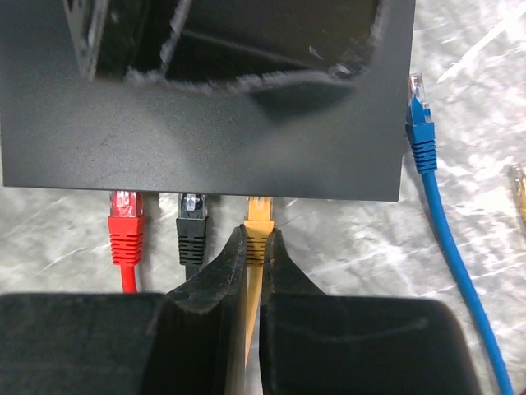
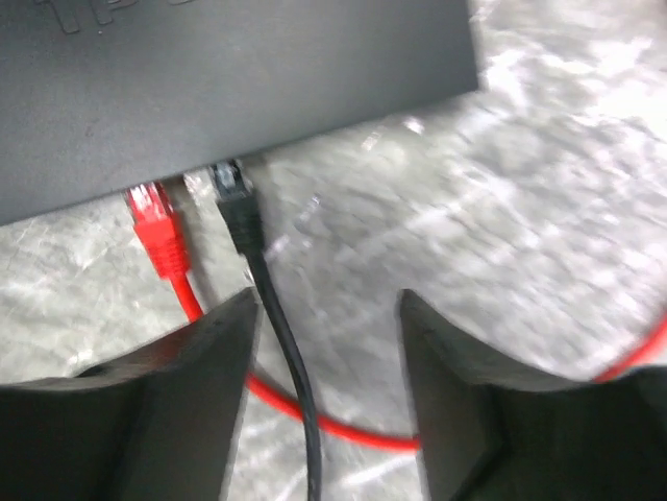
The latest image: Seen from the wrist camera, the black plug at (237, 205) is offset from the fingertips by 3.0 centimeters to the left.
